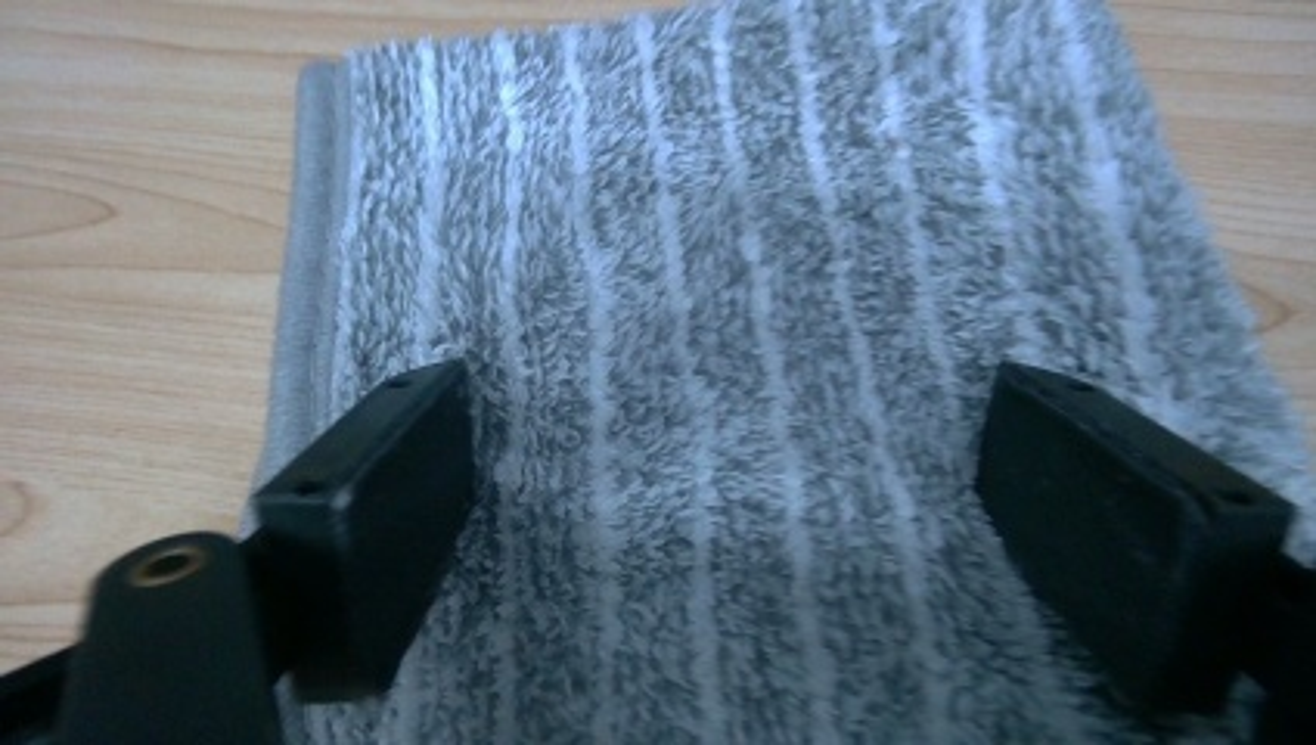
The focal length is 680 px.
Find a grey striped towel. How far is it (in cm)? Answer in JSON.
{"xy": [734, 215], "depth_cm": 10.7}
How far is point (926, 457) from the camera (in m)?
0.084
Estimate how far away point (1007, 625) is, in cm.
7.5
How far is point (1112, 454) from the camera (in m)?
0.064
